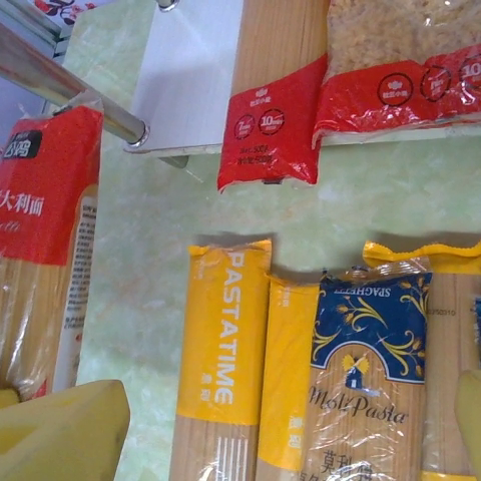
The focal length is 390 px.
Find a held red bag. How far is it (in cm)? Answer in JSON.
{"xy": [30, 252], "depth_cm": 24.5}
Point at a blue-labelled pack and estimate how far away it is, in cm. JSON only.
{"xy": [371, 392], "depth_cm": 25.5}
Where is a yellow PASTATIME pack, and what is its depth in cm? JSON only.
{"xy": [222, 351], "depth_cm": 33.6}
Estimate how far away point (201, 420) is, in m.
0.329
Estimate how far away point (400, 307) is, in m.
0.259
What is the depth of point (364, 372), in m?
0.260
